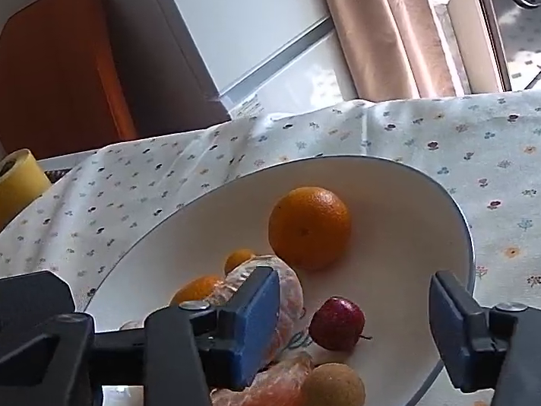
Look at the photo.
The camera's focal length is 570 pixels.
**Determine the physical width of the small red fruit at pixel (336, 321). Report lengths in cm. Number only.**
2.3

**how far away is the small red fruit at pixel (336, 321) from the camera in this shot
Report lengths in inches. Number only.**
9.5

